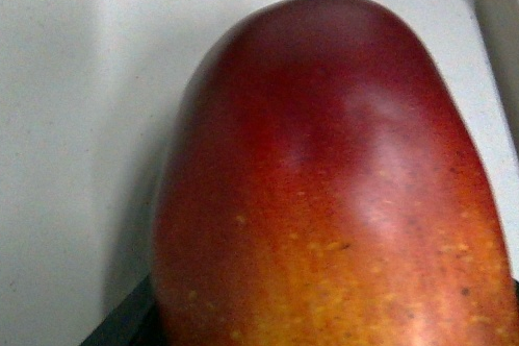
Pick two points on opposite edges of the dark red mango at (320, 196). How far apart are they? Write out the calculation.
True size: about 5.4 cm
Endpoints: (158, 196), (491, 196)
Size in the image = 491 - 158 = 333 px
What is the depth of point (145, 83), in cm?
11.6
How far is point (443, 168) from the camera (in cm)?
6.4
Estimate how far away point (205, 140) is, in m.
0.067
